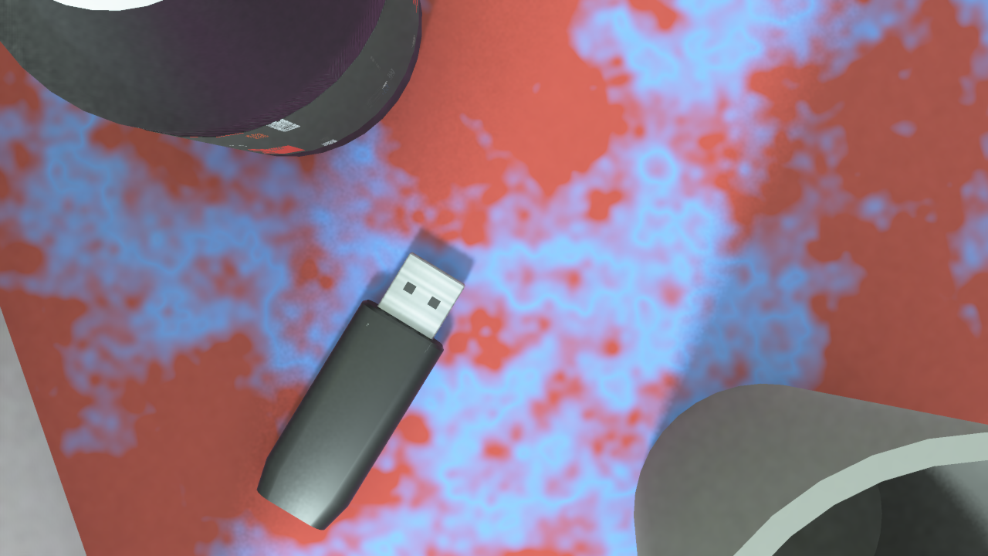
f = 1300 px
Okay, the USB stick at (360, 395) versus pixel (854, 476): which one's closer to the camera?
pixel (854, 476)
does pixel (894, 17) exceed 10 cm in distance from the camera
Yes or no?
Yes
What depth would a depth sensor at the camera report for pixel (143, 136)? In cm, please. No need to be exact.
25
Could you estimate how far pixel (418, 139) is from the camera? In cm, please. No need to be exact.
25
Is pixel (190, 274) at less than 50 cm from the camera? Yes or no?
Yes
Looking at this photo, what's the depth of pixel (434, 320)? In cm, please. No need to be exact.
24
